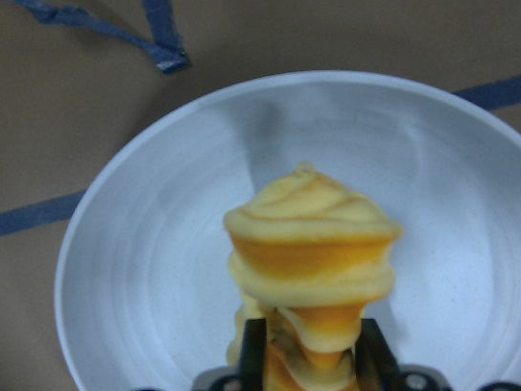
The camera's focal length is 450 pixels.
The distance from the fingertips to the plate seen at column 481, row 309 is 7.9 centimeters.
